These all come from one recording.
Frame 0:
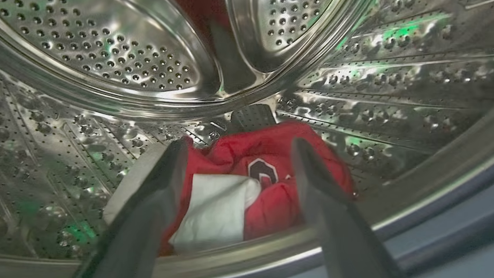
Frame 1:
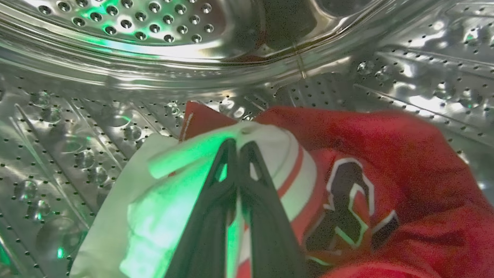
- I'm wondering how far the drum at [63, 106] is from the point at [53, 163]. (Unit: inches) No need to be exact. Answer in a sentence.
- I'd say 2 inches.
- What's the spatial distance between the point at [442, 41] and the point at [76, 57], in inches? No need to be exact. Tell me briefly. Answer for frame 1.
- Estimated: 13 inches.
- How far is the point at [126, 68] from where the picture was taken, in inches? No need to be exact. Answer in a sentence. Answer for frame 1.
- The depth is 10 inches.
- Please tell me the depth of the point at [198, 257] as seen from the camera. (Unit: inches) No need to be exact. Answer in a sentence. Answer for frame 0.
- The point at [198, 257] sits about 8 inches away.
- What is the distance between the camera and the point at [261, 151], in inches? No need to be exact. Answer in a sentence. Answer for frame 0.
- It's 12 inches away.
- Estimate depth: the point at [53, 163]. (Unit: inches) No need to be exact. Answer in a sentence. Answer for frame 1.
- I'd say 8 inches.
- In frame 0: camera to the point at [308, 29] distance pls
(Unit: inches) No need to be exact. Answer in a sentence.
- Its depth is about 16 inches.
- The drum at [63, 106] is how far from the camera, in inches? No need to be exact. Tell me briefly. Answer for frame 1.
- Estimated at 8 inches.
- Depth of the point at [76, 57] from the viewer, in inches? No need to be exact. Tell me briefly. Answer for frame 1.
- 9 inches, roughly.
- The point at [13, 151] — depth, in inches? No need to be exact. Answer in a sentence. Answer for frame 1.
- The point at [13, 151] sits about 7 inches away.
